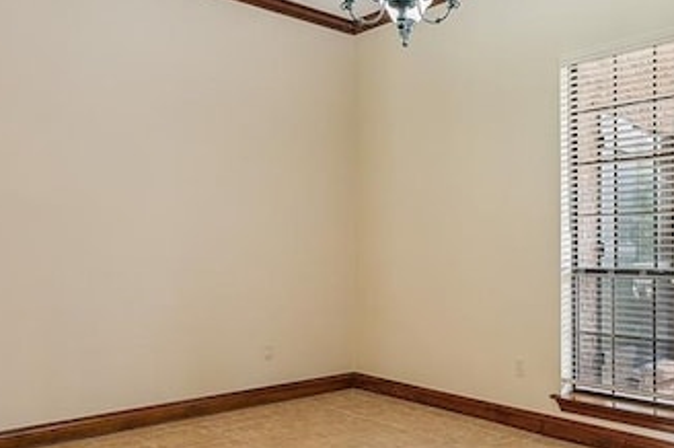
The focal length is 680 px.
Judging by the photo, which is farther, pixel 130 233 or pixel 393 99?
pixel 393 99

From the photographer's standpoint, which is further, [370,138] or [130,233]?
[370,138]

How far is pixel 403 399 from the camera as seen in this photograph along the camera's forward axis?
502 cm

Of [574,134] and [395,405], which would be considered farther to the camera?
[395,405]

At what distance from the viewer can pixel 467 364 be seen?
458cm

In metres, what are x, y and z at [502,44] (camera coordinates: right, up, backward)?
(1.09, 1.18, -4.39)

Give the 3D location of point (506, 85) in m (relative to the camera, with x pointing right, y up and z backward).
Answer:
(1.11, 0.90, -4.37)

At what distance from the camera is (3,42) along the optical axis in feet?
12.9

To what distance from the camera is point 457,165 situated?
185 inches

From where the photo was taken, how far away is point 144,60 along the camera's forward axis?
445 cm

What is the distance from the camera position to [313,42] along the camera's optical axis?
211 inches

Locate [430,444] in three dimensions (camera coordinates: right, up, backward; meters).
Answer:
(0.55, -1.29, -3.91)

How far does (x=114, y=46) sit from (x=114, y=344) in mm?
1843

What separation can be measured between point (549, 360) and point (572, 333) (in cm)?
22

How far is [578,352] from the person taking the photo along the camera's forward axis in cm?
397

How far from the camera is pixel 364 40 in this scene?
552cm

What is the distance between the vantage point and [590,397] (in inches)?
152

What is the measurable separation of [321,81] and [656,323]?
309 cm

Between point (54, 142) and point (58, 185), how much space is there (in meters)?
0.25

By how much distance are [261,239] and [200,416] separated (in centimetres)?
130

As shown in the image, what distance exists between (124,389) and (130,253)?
2.77ft
